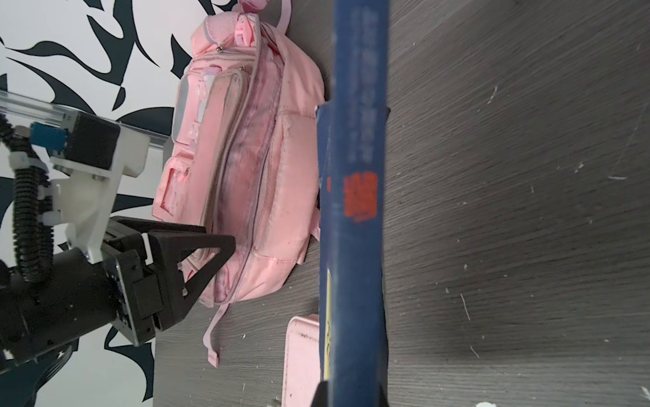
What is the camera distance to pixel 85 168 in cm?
22.3

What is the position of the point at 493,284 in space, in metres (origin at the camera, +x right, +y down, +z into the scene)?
(0.107, 0.049, 0.197)

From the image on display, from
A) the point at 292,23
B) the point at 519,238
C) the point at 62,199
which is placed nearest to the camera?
the point at 519,238

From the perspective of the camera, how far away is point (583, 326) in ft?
0.520

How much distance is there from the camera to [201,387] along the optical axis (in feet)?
1.693

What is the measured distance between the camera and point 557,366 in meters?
0.165

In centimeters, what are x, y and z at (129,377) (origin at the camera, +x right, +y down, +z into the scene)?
(-42.0, 35.3, 72.9)

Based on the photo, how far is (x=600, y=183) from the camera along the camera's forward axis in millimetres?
161

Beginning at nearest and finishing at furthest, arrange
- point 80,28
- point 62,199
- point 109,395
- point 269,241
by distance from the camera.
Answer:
point 62,199
point 269,241
point 80,28
point 109,395

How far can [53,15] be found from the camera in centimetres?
57.2

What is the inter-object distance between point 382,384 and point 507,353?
0.470 feet

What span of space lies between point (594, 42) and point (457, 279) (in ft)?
0.504

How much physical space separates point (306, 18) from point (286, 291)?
1.037ft

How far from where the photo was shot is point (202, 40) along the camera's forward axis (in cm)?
54.8

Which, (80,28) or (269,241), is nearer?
(269,241)

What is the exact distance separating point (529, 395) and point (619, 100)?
0.521 feet

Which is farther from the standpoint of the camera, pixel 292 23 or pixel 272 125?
pixel 292 23

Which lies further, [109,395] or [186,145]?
[109,395]

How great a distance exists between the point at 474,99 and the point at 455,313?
0.463ft

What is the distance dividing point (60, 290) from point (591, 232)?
12.72 inches

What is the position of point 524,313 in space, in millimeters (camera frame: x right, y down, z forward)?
(118, 61, 181)

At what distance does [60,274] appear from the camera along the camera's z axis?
0.753 ft

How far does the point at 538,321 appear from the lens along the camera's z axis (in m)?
0.175
